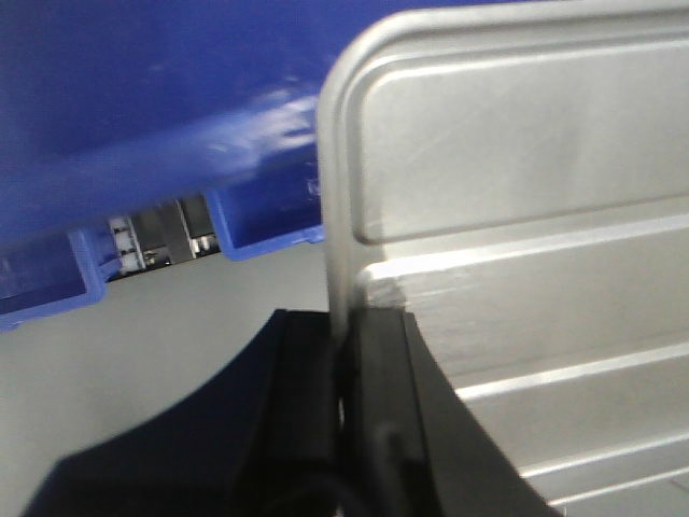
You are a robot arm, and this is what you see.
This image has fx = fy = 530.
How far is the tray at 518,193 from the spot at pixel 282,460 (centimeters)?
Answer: approx. 8.3 centimeters
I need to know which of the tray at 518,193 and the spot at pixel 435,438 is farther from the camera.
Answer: the tray at 518,193
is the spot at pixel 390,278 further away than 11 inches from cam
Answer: no
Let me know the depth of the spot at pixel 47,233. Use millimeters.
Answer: approx. 131 millimeters
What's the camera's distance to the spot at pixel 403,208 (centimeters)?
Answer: approx. 12.0 centimeters
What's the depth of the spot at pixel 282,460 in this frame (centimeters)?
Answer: approx. 7.0 centimeters
